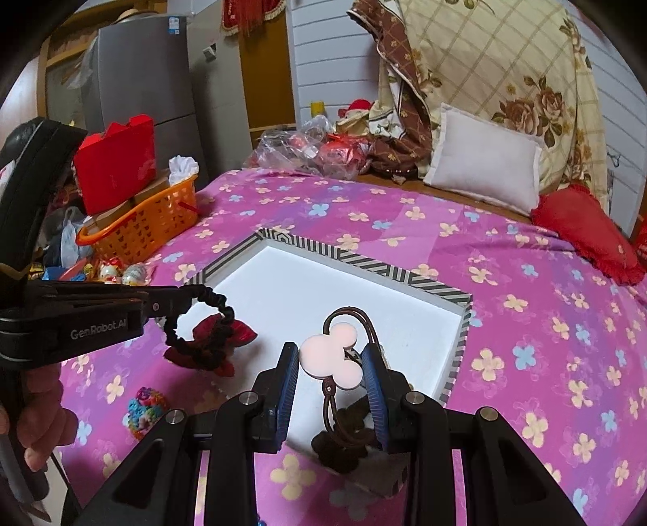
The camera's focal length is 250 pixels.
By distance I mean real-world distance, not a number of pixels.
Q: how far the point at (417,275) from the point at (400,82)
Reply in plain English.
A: Estimated: 77.2 cm.
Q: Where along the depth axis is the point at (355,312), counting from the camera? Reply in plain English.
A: Maybe 14.7 cm.
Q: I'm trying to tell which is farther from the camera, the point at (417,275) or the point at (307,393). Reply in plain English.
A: The point at (417,275) is deeper.
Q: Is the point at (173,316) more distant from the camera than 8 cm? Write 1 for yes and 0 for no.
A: 1
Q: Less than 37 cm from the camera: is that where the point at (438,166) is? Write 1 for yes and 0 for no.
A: 0
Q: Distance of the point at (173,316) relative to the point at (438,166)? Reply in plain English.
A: approx 83.1 cm
